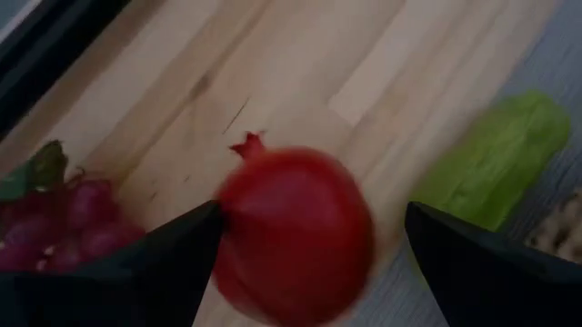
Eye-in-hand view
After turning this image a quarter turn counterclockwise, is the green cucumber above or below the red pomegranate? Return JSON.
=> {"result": "above"}
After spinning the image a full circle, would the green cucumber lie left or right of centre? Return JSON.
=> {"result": "right"}
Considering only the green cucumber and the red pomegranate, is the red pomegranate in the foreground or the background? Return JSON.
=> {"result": "the foreground"}
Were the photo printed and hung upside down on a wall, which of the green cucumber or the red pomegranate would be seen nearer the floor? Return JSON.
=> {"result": "the green cucumber"}
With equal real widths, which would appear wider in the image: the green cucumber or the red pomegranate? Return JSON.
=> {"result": "the red pomegranate"}
